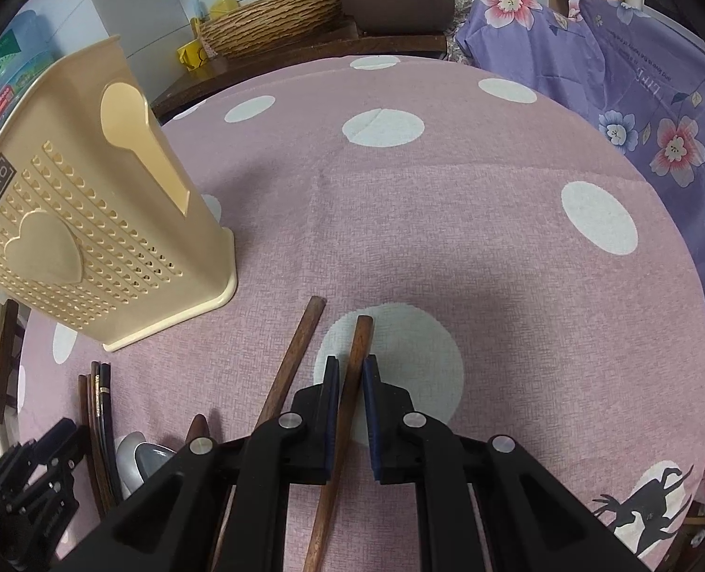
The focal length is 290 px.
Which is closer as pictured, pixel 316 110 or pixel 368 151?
pixel 368 151

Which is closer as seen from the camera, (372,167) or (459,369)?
(459,369)

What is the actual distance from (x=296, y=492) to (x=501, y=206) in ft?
0.638

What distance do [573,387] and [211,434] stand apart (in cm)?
18.3

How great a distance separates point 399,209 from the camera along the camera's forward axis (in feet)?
0.562

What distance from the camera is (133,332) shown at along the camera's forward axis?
155mm

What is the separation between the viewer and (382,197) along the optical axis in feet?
0.586

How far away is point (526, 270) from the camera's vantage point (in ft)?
0.451

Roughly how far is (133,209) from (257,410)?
108 mm

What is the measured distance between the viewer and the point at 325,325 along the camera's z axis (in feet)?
0.468

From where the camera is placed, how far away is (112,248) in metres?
0.098

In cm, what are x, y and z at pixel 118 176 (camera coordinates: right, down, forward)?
(-8.6, -4.1, 7.6)

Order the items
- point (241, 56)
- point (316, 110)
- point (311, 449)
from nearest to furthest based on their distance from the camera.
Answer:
point (311, 449) < point (316, 110) < point (241, 56)

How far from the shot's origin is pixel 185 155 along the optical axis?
0.274 meters

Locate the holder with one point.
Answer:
(91, 252)

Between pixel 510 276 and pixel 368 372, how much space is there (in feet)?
0.304

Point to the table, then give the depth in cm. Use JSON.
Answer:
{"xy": [444, 214], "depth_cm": 16.4}

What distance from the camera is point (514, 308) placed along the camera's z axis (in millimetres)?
129

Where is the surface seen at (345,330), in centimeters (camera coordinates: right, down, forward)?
(-0.3, 2.2, 14.0)
